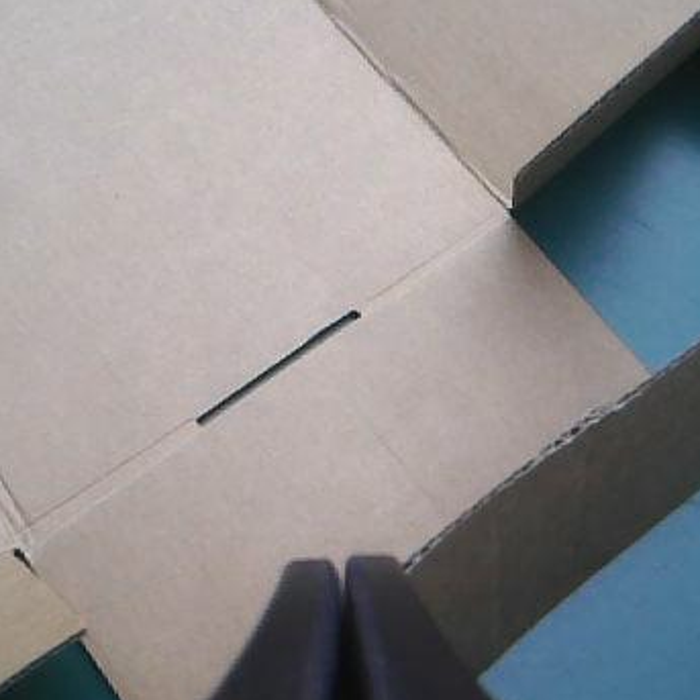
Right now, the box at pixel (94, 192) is 233 millimeters from the gripper tips.
